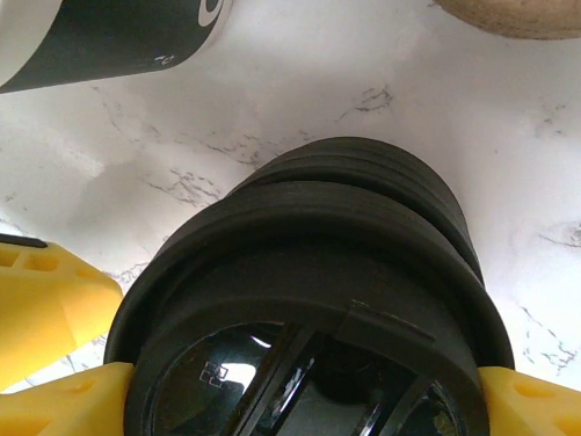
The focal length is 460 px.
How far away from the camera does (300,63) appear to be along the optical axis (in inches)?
6.47

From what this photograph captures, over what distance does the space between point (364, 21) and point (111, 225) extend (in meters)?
0.138

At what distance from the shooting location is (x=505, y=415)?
0.075 metres

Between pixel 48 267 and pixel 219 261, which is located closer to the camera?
pixel 219 261

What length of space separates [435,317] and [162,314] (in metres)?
0.052

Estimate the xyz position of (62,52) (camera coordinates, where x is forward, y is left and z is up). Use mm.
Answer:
(95, 47, 34)

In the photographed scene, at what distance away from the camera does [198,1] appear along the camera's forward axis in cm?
13.5

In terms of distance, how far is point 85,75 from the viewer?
117 millimetres

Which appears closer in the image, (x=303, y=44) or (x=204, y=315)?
(x=204, y=315)

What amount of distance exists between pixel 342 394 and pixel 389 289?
2.1cm

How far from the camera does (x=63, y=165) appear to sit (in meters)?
0.206

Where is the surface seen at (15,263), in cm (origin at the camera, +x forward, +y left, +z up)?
(15.3, 9.2, -1.5)

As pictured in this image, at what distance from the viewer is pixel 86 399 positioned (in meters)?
0.076

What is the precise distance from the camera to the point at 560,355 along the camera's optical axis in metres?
0.167

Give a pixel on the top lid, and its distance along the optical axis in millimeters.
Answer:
[302,395], 84 millimeters

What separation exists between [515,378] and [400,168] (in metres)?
0.072

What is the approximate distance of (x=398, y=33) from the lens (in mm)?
152

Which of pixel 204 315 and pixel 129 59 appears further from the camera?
pixel 129 59
